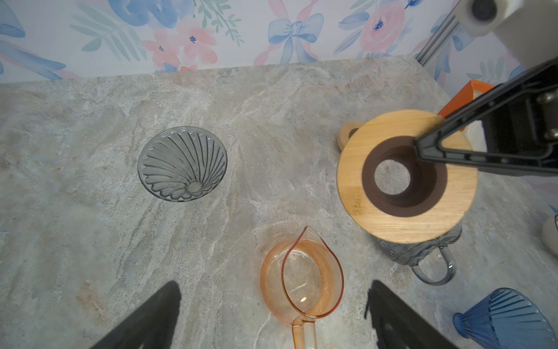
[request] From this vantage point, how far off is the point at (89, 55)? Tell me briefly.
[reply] The point at (89, 55) sits about 37.8 cm away.
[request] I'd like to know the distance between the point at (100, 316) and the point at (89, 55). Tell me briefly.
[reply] Best guess: 42.9 cm.
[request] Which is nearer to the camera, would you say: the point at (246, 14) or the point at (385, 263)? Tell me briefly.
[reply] Should be the point at (385, 263).
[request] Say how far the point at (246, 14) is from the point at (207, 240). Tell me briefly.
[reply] It comes to 43.0 cm.
